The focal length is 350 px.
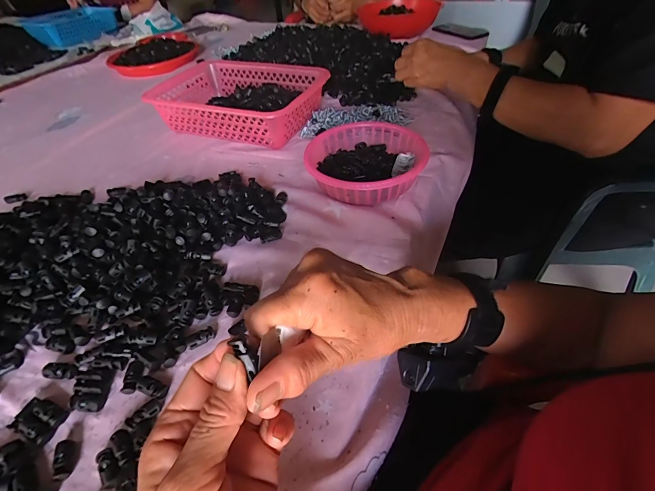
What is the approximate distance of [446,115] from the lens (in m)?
0.642

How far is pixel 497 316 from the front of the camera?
0.865 ft

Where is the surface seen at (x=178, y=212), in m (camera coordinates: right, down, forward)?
(-0.191, -0.043, 0.449)

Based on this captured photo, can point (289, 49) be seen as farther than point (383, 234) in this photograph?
Yes

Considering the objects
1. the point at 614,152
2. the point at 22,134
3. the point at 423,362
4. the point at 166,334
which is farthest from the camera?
the point at 22,134

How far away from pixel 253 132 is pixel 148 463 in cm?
50.7

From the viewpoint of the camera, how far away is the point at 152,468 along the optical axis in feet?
0.561

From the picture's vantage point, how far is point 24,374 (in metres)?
0.333

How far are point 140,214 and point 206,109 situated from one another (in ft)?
0.789

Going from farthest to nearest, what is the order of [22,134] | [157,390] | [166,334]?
[22,134] > [166,334] > [157,390]

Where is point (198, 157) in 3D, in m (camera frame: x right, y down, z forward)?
(-0.217, -0.148, 0.592)

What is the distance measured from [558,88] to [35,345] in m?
0.707

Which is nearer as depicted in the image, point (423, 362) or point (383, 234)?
point (423, 362)

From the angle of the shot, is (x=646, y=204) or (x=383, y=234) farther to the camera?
(x=646, y=204)

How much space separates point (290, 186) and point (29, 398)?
0.368 m

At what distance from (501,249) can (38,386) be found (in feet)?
2.191

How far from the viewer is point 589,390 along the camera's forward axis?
221 mm

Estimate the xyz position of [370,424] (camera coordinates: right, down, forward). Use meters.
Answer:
(0.036, 0.151, 0.297)

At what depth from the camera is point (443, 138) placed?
1.926ft

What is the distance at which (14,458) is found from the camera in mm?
275

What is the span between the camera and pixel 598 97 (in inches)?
17.44

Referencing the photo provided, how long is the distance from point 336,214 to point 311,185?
77 mm

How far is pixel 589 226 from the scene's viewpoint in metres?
0.575
